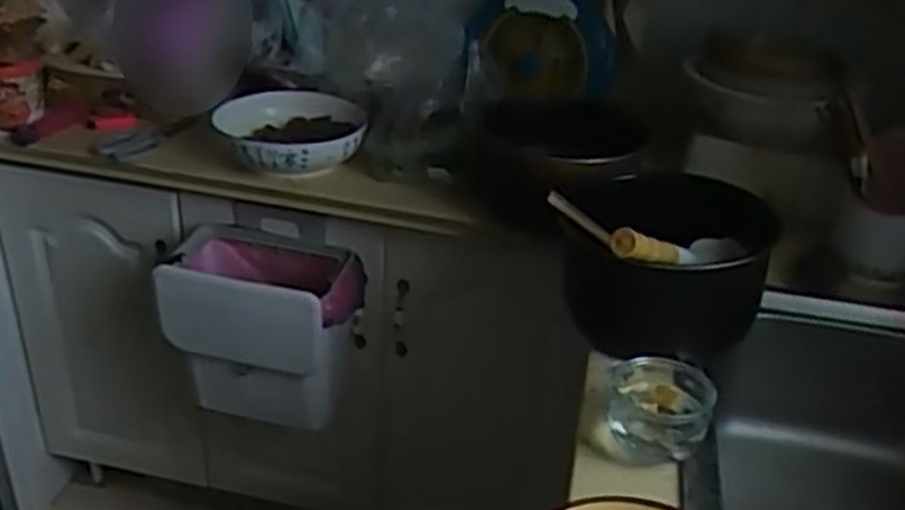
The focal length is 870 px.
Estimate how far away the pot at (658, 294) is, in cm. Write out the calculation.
Edges: (559, 223), (780, 223)
Physical size ≈ 24.4 cm
Size in the image = 780 - 559 = 221 px
Depth = focal length × physical size / size in the image = 870 × 24.4 / 221 = 96.1 cm
